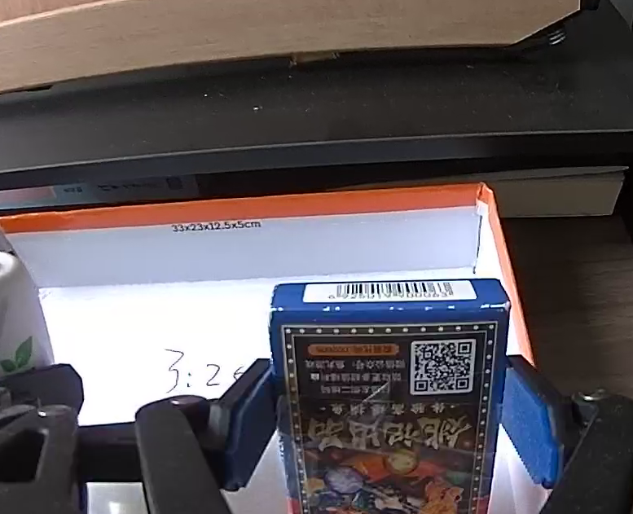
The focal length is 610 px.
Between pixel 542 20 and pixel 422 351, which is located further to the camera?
pixel 542 20

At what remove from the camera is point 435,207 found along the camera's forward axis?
246 millimetres

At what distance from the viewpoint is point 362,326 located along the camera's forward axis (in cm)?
12.7

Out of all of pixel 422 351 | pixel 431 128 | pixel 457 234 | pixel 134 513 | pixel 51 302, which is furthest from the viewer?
pixel 51 302

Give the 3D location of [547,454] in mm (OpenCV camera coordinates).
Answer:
(39, 35, 96)

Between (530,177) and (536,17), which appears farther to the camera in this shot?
(530,177)

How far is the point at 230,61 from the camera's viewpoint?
0.867 ft

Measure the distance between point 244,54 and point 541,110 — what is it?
0.427 ft

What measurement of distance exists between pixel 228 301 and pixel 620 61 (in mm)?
211

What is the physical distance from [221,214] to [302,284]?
0.407 feet

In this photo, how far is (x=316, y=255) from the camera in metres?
0.27

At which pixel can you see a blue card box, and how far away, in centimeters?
(390, 404), 13.2 centimeters

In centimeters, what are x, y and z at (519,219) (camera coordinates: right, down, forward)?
(10.0, -1.8, 28.8)

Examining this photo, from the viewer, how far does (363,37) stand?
0.25 metres

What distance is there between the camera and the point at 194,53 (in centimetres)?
26.0

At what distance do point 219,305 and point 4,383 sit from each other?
0.415 feet

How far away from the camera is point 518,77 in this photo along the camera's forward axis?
0.800 feet

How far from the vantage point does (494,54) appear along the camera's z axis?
25.4 centimetres
